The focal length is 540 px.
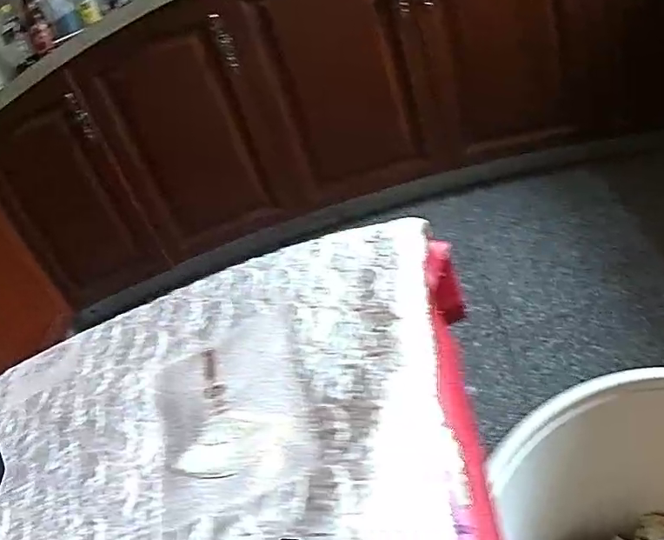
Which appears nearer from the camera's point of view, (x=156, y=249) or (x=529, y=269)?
(x=529, y=269)

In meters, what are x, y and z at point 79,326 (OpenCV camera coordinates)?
(-0.832, 0.129, 1.617)

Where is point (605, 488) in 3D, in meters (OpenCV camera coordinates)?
(0.223, 0.175, 0.373)

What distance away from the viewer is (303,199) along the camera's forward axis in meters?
1.456

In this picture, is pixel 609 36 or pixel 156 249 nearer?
pixel 609 36

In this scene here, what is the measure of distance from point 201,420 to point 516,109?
1.244 m

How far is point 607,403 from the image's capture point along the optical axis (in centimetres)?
31.7

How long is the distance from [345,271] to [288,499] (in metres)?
0.171

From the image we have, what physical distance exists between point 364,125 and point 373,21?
27.6cm

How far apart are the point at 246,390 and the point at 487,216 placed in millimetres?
1133

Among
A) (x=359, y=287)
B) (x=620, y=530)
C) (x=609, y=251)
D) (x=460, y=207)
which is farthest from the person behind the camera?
(x=460, y=207)

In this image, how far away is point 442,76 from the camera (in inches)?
49.59

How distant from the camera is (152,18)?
1139 millimetres

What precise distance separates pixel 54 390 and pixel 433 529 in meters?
0.363

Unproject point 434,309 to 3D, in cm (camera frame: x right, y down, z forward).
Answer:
(6.5, 2.5, 33.6)

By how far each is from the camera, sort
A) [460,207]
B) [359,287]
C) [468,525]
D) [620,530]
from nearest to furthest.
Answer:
[468,525] < [359,287] < [620,530] < [460,207]

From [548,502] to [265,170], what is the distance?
3.885ft

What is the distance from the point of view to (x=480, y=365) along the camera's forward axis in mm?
960

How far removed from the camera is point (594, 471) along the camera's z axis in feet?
1.168

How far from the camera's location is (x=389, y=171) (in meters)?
1.417

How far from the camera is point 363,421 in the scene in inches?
9.85

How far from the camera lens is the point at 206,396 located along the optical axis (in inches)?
12.81

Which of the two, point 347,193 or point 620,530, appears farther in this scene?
point 347,193
